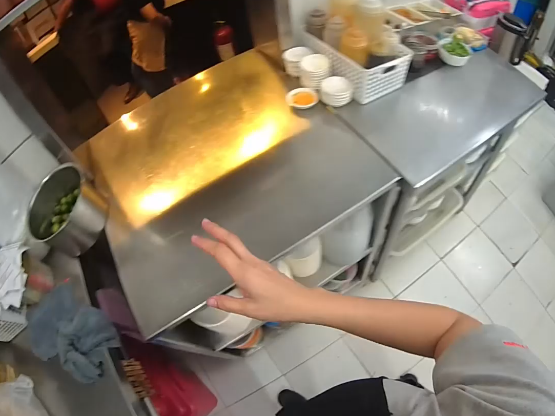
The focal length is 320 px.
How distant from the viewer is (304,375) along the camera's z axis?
1.144 m

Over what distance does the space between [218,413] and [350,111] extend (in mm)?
1271

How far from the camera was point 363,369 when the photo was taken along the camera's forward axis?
1.119 m

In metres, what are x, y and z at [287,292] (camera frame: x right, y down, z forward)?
(0.010, 0.090, 0.329)

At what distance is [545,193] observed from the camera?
127.5 centimetres

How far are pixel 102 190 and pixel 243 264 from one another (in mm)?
556

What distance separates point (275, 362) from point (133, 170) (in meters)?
0.927

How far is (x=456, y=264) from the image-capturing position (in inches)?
50.41

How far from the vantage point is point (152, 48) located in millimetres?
1622

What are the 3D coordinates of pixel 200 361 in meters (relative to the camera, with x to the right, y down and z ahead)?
(-0.339, 0.637, 1.190)

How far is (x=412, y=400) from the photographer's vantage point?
19.7 cm

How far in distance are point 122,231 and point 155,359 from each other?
61.1cm

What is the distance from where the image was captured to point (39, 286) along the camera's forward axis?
55.9 centimetres

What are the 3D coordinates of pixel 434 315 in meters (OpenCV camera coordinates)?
(0.183, 0.127, 0.324)

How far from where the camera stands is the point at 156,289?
51.3 centimetres

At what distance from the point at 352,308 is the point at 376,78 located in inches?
21.73

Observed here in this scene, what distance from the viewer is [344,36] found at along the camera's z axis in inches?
25.60

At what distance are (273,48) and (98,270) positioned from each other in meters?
0.915
